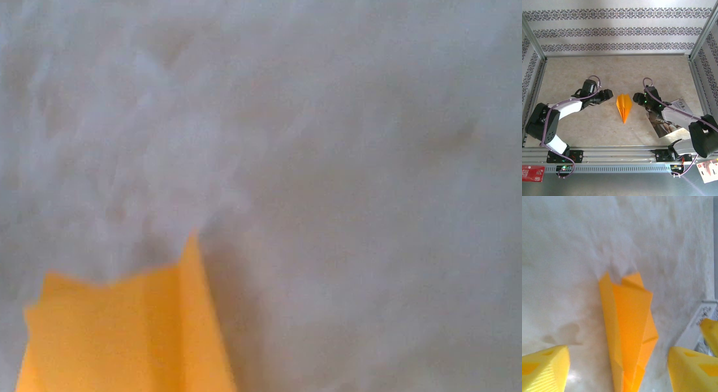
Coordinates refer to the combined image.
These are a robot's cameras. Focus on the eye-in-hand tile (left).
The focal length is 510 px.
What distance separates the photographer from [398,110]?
0.612ft

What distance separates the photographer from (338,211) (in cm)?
18.7

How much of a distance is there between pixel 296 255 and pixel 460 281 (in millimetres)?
58

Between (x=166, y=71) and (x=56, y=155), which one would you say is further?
(x=56, y=155)

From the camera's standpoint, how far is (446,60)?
0.18m

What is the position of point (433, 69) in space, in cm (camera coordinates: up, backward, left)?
(4.3, -18.4, -5.9)

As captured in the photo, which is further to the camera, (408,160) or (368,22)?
(368,22)

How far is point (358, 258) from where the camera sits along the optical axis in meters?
0.18

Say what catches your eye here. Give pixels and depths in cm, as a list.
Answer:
- paper plane [133,378]: 18.7 cm

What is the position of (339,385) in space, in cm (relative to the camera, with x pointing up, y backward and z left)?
(-6.4, -16.9, -2.6)

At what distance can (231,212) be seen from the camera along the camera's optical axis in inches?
8.31

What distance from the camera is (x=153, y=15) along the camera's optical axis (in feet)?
0.88

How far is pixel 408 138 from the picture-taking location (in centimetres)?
18.2

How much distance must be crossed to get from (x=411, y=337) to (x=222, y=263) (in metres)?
0.08

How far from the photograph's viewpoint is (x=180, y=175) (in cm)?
23.1

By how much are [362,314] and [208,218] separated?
7.8 cm

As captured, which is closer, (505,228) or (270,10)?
(505,228)

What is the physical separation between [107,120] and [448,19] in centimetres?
16.6
